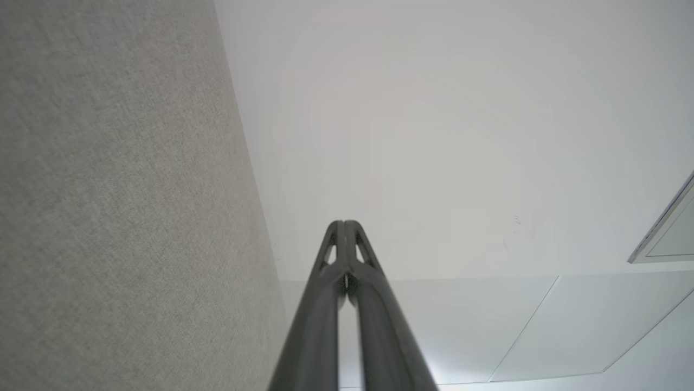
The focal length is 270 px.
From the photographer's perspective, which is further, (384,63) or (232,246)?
(384,63)

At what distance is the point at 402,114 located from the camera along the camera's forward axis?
542 mm

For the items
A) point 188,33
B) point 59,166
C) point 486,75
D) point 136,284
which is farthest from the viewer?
point 486,75

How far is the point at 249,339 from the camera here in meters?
0.360

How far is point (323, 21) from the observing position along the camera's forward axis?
457 mm

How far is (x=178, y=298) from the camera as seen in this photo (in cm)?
21.6

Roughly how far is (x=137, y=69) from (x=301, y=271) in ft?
2.423

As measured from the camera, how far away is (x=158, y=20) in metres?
0.204

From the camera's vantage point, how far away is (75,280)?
13.6cm

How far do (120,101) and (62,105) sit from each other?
39 mm

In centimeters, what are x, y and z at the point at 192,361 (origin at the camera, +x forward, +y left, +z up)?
(23.2, 13.5, -15.8)

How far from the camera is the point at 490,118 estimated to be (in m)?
0.517

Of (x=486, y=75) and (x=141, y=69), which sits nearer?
(x=141, y=69)

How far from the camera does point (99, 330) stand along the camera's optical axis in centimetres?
14.8

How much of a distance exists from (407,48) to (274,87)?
259mm

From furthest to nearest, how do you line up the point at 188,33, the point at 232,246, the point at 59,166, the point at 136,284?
the point at 232,246, the point at 188,33, the point at 136,284, the point at 59,166

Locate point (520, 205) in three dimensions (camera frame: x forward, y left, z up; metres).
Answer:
(0.617, -0.412, -0.048)

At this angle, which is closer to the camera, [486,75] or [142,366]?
[142,366]

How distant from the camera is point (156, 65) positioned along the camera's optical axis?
0.201m

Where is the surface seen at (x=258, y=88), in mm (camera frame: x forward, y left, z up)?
(523, 168, 188)

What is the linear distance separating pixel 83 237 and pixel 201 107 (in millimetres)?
161

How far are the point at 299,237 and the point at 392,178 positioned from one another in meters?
0.313

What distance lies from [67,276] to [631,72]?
78.8 centimetres
